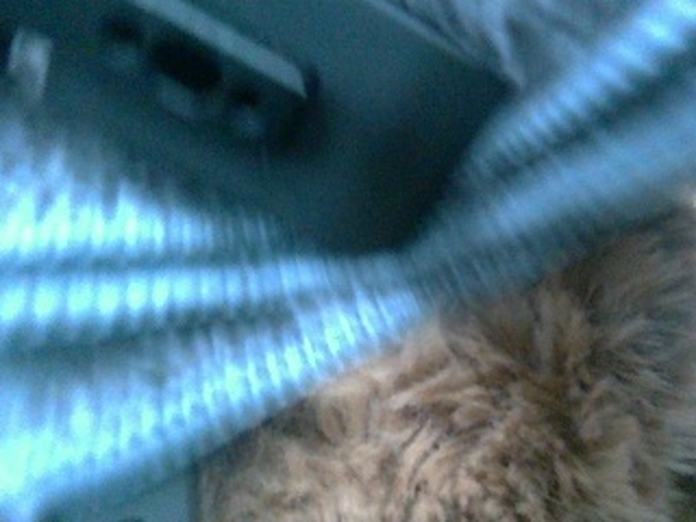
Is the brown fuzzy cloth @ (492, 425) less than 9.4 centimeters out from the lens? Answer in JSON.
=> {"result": true}
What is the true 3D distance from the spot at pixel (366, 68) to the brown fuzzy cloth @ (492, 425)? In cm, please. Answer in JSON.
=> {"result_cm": 5.4}
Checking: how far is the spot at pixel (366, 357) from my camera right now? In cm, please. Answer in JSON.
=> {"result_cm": 7.1}
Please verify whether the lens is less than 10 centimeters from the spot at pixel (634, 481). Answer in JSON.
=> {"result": true}
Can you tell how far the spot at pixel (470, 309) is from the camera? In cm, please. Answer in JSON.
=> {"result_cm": 7.1}
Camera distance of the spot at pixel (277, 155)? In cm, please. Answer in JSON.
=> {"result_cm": 7.3}
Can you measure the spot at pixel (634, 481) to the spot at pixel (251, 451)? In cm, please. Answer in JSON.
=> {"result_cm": 5.5}
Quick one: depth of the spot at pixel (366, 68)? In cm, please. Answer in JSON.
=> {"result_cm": 6.8}
